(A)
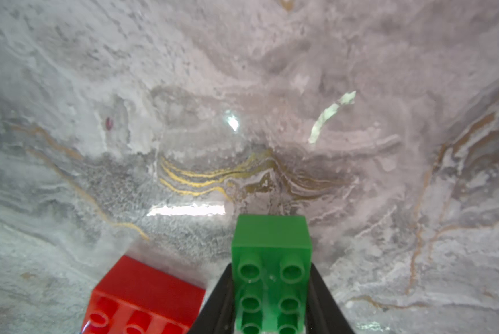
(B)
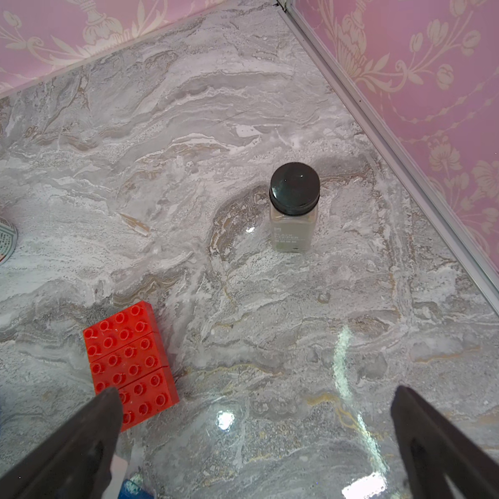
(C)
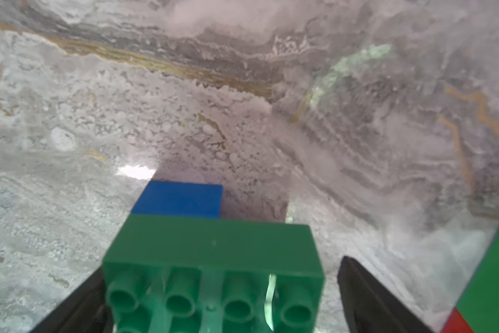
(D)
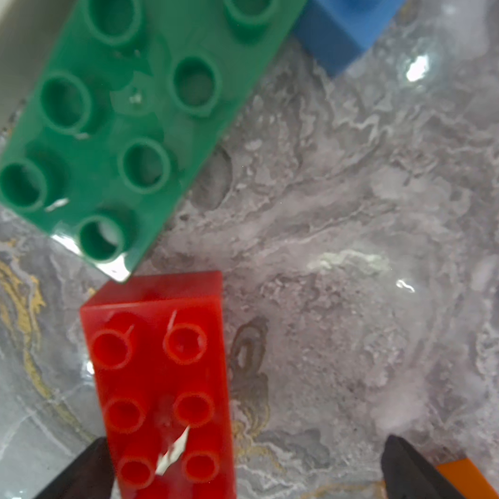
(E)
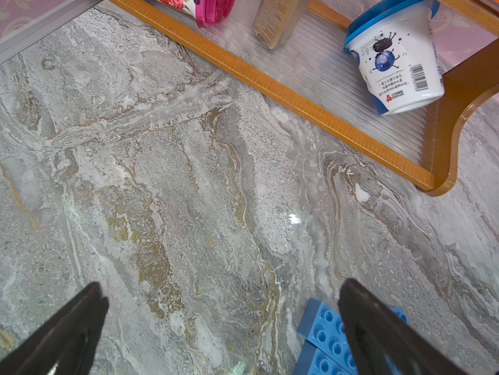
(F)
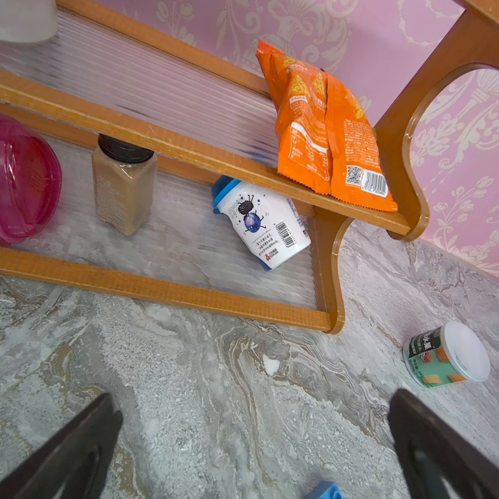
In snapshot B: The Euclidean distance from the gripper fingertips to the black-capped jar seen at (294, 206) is 6.2 in.
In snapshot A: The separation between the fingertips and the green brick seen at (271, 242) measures 1.2 in.
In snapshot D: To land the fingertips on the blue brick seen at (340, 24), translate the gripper 0.6 in to the right, 3.9 in up and 0.3 in forward.
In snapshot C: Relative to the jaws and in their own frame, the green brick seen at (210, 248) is 0.2 in to the left, 1.0 in up and 0.4 in back.
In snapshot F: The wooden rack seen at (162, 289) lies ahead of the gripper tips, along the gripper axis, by 6.6 in.
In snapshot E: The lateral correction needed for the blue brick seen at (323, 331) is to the right.
